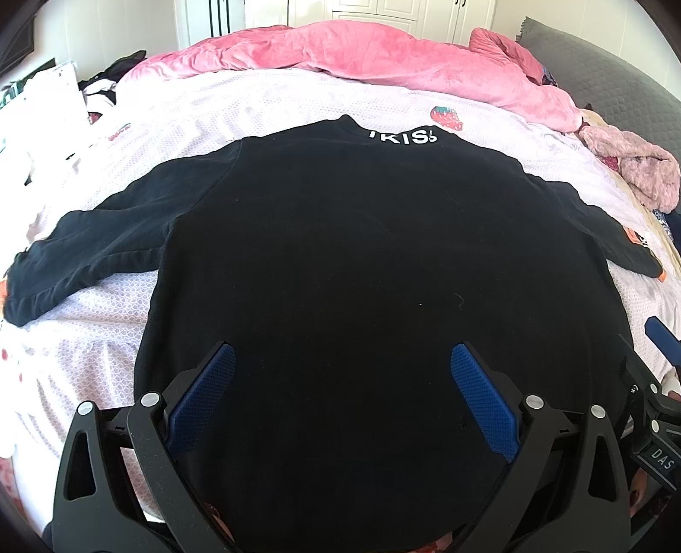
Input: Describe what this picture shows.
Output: A black long-sleeved top with white lettering at the neck is spread out on a bed with a pink blanket behind it, and black gripper fingers with blue pads are in the foreground.
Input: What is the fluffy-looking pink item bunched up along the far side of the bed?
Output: A pink blanket
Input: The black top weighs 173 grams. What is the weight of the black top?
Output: 173 grams
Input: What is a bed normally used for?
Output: A bed is normally used for sleeping or resting on.
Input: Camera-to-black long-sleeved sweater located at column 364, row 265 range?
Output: 17.3 cm
